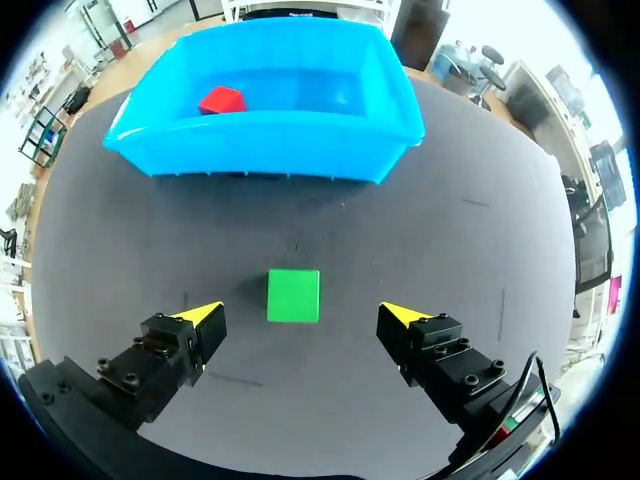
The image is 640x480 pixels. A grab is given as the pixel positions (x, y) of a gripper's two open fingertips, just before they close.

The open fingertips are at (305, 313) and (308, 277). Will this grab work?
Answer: No

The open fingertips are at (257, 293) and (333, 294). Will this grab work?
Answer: Yes

